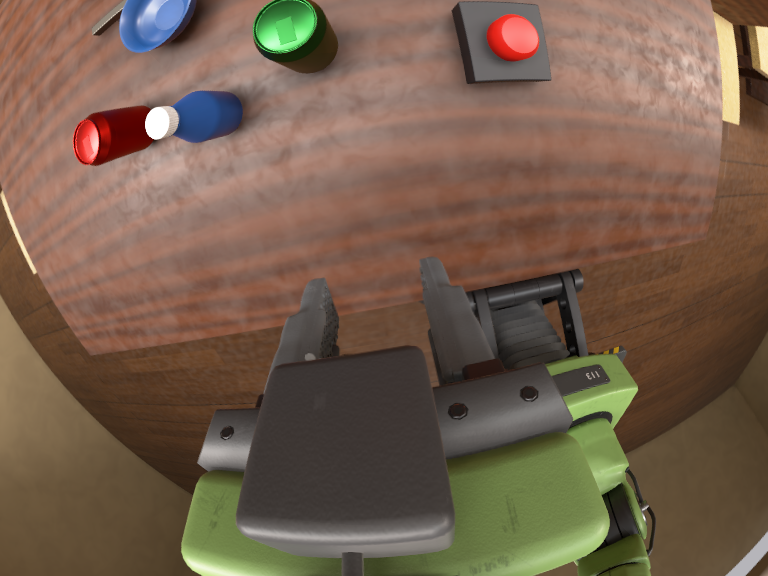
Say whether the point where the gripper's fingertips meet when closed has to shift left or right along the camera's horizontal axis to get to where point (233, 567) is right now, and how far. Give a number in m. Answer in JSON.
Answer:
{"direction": "left", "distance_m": 0.027}

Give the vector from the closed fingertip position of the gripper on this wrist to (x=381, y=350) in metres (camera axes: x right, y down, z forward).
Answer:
(0.003, 0.010, -0.102)

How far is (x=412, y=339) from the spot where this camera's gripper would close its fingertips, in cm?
138.6

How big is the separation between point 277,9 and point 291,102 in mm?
144

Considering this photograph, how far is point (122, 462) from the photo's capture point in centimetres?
241.8

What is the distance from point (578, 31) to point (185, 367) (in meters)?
2.247

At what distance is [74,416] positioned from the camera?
76.89 inches

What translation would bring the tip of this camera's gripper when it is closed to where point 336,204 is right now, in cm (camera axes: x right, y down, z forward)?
(-5.8, -11.0, 22.1)

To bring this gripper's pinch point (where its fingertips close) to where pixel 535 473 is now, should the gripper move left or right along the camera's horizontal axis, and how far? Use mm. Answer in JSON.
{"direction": "right", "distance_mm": 33}

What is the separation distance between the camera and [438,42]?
26.8cm

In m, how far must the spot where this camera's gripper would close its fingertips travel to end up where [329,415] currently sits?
0.115

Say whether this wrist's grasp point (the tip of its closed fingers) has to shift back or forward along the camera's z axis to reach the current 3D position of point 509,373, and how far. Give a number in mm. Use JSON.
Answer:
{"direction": "back", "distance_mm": 89}

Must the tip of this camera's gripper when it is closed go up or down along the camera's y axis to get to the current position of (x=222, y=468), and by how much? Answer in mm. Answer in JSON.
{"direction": "down", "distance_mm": 45}

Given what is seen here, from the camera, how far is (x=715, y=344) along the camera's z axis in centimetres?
189.9

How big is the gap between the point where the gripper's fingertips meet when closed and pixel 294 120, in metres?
0.278

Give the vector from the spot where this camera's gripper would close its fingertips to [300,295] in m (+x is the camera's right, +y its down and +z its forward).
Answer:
(-0.125, 0.010, 0.297)

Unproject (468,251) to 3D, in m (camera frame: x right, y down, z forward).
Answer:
(0.122, -0.053, 0.423)

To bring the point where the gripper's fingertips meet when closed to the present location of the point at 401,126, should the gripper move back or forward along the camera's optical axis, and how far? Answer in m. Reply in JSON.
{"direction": "forward", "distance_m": 0.169}

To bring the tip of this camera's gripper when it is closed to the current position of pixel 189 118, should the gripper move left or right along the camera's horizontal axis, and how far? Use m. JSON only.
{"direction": "left", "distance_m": 0.180}

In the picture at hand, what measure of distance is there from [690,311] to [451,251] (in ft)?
8.762
